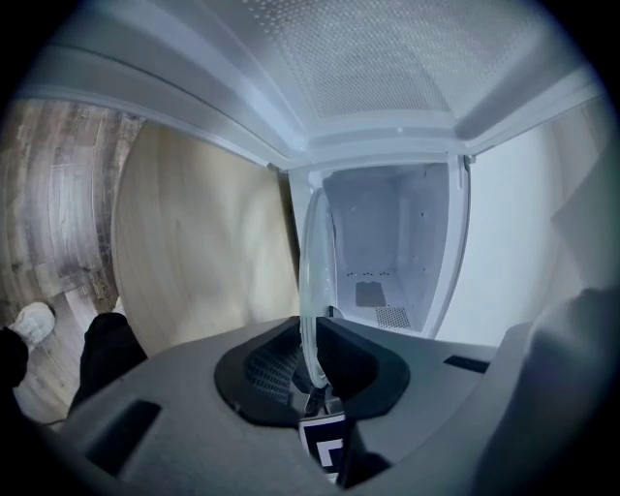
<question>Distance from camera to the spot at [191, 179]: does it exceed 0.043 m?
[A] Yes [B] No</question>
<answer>[A]</answer>
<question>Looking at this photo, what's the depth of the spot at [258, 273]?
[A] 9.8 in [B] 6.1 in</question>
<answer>[B]</answer>
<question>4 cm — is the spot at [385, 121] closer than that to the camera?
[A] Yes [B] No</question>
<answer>[B]</answer>
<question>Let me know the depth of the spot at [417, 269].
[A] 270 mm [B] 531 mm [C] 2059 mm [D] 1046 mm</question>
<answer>[A]</answer>
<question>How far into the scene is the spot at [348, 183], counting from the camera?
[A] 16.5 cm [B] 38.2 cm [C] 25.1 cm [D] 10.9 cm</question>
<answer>[B]</answer>
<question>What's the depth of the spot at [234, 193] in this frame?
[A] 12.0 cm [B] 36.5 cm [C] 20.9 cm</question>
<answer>[A]</answer>
